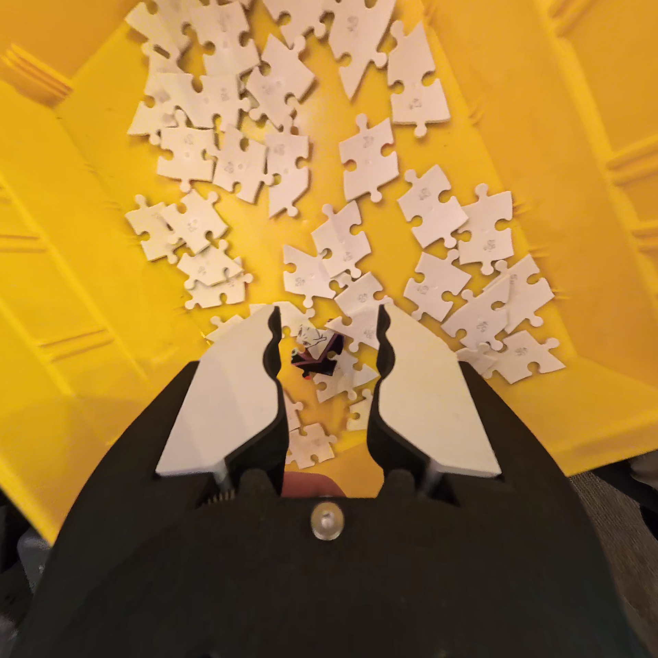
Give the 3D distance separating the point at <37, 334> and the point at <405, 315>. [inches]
Around 5.6 inches.

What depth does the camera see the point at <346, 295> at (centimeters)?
Around 15.3 centimeters.

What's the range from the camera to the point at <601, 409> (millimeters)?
Around 115 millimeters.

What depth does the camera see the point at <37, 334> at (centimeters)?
Around 10.5 centimeters.

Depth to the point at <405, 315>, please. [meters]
Around 0.115 meters.

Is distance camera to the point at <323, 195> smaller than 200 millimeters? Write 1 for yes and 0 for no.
1

